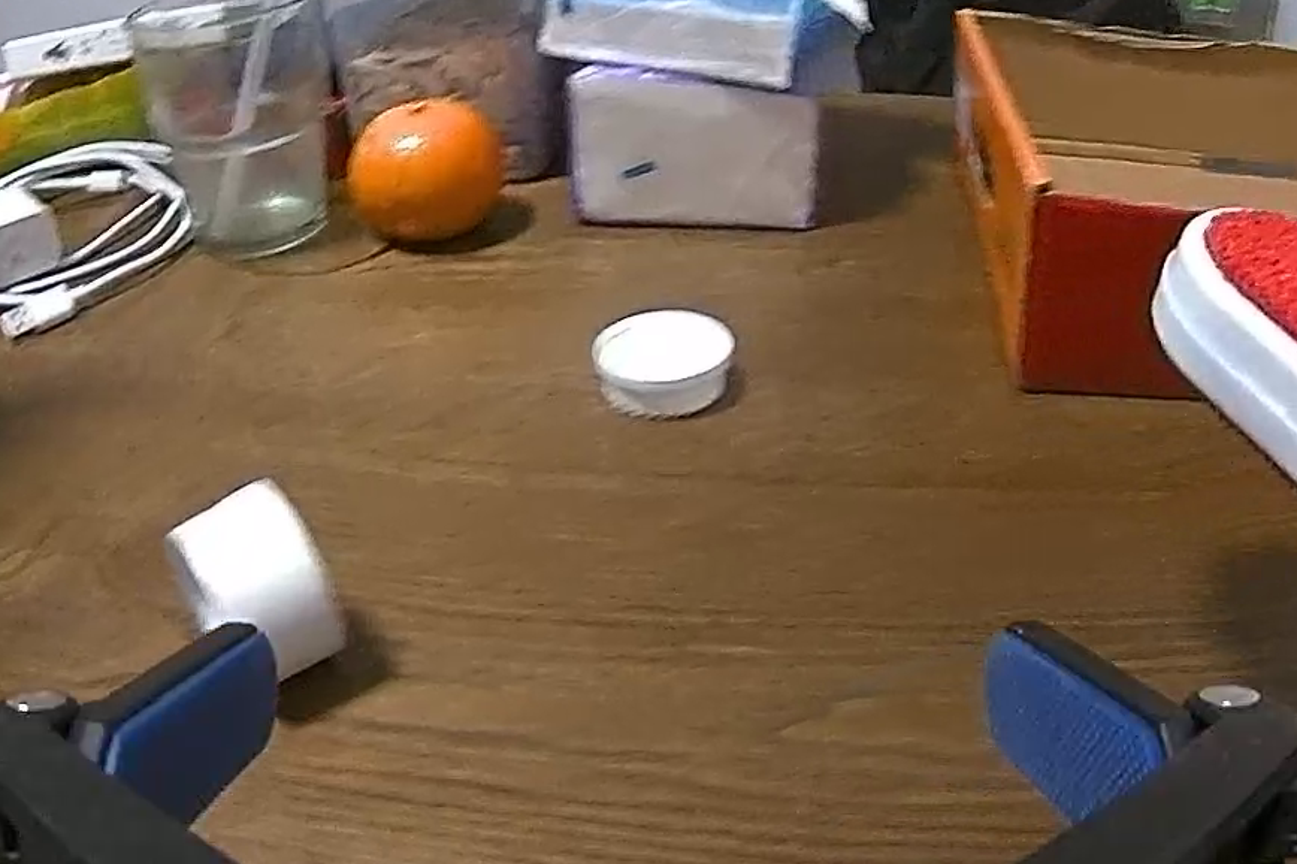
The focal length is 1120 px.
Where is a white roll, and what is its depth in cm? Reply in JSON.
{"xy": [260, 576], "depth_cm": 22.9}
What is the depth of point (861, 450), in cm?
32.5
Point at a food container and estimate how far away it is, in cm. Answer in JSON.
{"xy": [447, 20], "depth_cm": 46.8}
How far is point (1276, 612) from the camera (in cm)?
25.4
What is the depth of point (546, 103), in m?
0.491
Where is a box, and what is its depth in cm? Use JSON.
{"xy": [1102, 295], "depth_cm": 32.1}
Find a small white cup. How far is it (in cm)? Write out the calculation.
Pixel: (664, 363)
Endpoints: (592, 364), (735, 364)
Apparent size = 735 - 592 = 143 px
Real size ≈ 4.4 cm
Depth = focal length × real size / apparent size = 1120 × 4.4 / 143 = 34.5 cm
